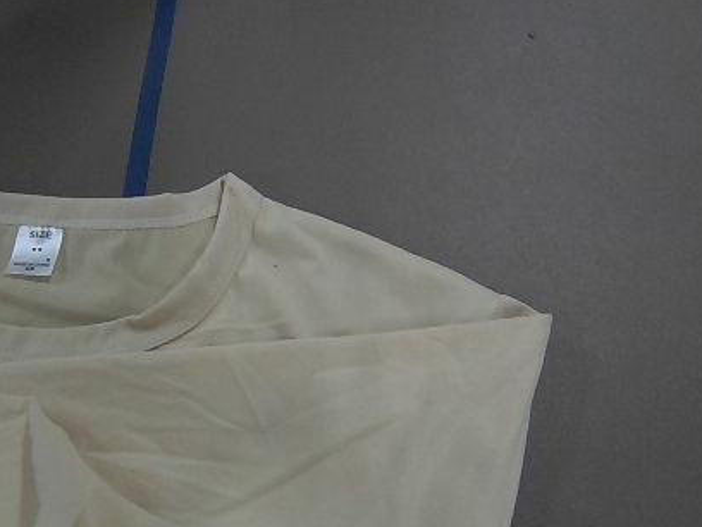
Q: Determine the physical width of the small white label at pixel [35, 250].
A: 2 centimeters, roughly.
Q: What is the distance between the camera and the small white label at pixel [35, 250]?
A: Approximately 35 centimeters.
